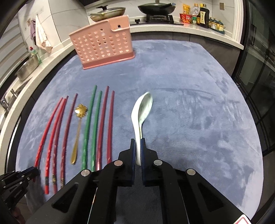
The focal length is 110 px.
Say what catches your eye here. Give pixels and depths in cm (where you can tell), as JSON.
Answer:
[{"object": "white ceramic spoon", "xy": [141, 110], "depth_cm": 17.2}, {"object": "stove", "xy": [159, 19]}, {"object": "pink perforated utensil holder", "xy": [102, 45], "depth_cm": 25.0}, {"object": "dark glass door", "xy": [258, 77]}]

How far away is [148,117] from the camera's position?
175 mm

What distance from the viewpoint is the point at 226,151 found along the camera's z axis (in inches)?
4.70

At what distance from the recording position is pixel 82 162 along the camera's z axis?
0.457 ft

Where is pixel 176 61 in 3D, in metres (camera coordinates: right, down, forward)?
(0.110, -0.159, 0.268)

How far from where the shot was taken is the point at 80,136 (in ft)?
0.56

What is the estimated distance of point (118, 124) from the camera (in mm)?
175

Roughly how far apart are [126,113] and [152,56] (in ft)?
0.74

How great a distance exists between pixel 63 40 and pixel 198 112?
99.6 cm

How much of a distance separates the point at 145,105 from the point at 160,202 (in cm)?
15.1

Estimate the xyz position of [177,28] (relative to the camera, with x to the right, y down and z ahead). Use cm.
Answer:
(24.2, -53.9, 46.3)

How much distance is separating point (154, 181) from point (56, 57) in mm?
700

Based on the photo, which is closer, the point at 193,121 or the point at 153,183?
the point at 153,183

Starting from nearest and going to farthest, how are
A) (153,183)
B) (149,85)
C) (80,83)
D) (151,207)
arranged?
(153,183), (151,207), (149,85), (80,83)

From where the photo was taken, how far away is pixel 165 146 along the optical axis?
0.14m

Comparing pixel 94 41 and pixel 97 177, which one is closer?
pixel 97 177

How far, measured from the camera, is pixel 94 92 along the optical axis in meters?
0.23

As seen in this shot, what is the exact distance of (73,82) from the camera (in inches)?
11.01
